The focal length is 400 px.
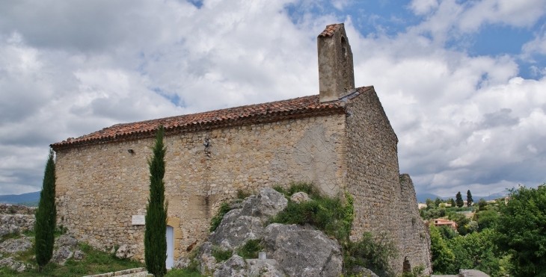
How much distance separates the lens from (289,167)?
13.6 meters

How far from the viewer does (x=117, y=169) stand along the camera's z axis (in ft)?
55.8

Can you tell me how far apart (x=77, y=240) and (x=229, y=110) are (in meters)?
8.61

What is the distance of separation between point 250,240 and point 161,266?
2.91 m

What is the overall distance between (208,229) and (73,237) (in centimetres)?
710

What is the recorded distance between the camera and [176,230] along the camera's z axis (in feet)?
49.9

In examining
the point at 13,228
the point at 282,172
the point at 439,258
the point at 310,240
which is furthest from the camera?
the point at 439,258

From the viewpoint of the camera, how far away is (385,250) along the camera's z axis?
12.4 metres

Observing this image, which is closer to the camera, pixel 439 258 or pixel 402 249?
pixel 402 249

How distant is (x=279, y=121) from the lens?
45.7 ft

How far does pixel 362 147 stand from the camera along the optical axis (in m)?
14.3

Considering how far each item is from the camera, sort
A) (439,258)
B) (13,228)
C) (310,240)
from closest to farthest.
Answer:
1. (310,240)
2. (13,228)
3. (439,258)

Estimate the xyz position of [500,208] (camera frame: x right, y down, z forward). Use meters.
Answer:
(7.99, 2.47, 14.21)

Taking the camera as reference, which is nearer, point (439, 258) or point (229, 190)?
point (229, 190)

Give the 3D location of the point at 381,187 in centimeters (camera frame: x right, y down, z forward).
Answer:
(423, 189, 1575)

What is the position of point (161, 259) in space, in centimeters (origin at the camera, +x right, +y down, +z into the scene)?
(-324, 354, 1182)

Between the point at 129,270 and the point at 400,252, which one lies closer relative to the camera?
the point at 129,270

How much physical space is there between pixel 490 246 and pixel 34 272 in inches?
1509

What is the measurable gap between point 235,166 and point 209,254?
4.11m

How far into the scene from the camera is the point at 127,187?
16.7 metres

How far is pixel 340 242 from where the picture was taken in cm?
1149

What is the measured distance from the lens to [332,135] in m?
12.9

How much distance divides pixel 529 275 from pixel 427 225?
8960mm
